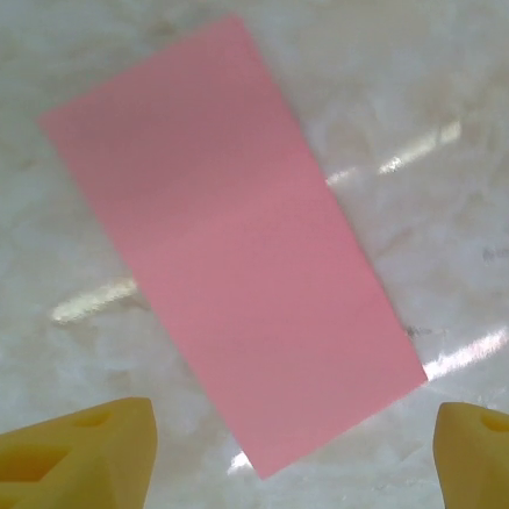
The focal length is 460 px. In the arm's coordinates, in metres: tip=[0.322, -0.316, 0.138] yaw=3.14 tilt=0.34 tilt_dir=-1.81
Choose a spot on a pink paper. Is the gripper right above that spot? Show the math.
Pink paper: at (187, 155)
Where the gripper would land: (272, 294)
Error right in the picture: about -0.039 m
Error up in the picture: about 0.066 m
Picture right, in the arm's axes = (cos(yaw), sin(yaw)) = (cos(3.14), sin(3.14)) = (-1.000, 0.002)
Picture up, in the arm's axes = (-sin(yaw), cos(yaw)) = (-0.002, -1.000)
Move = error right * picture right + error up * picture up = -0.039 * (-1.000, 0.002) + 0.066 * (-0.002, -1.000) = (0.039, -0.066) m
Goal = tip + move = (0.322, -0.316) + (0.039, -0.066) = (0.361, -0.382) m
Length of the move = sqrt(0.039^2 + (-0.066)^2) = 0.077 m
Lined up (within 0.02 m)? 0.077 >= 0.02, so no
